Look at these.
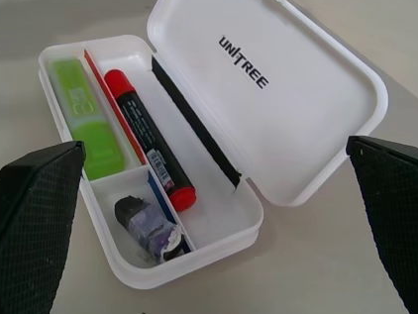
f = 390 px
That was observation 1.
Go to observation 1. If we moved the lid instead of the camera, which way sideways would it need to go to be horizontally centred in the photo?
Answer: Left.
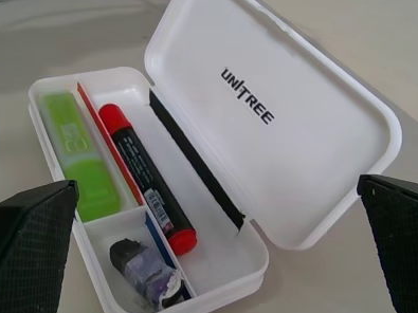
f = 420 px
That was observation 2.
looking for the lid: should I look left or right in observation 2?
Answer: Right.
